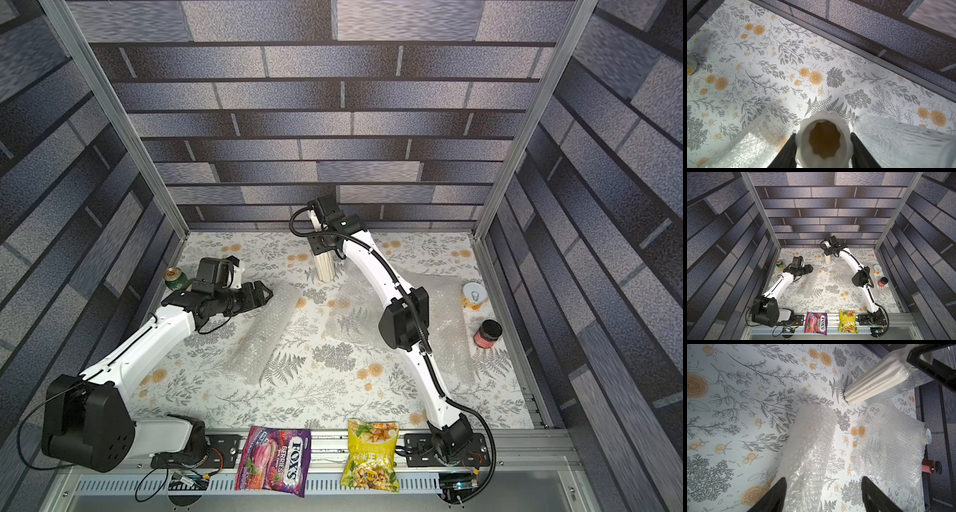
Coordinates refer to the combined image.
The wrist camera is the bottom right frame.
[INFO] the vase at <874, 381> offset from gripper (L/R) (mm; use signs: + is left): -115
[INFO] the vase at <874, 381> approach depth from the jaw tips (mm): 165
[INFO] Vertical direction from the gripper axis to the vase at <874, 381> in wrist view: up
